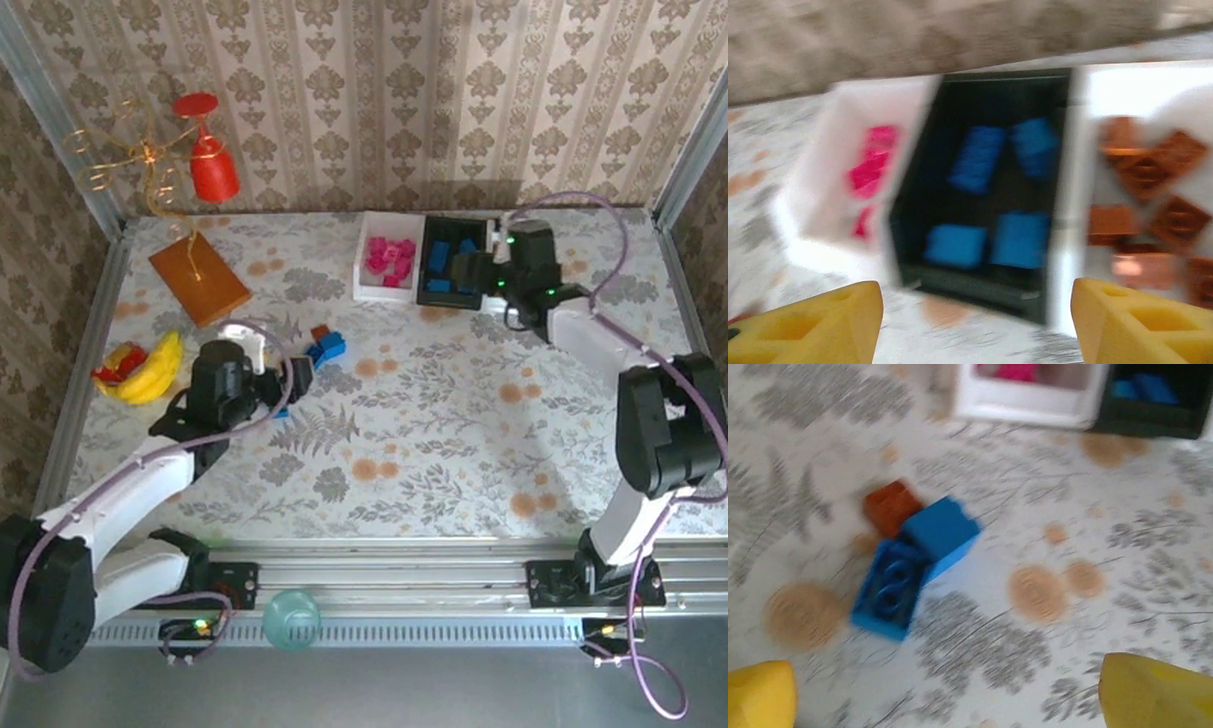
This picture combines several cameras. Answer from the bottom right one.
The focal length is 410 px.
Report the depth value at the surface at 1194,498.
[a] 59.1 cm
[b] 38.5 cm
[b] 38.5 cm
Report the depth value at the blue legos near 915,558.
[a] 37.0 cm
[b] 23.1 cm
[b] 23.1 cm
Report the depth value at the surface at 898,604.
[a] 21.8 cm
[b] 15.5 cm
[a] 21.8 cm
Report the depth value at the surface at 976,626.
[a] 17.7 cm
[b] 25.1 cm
[b] 25.1 cm
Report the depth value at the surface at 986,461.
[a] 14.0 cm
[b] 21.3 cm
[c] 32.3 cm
[c] 32.3 cm
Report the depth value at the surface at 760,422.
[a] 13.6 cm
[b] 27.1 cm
[b] 27.1 cm
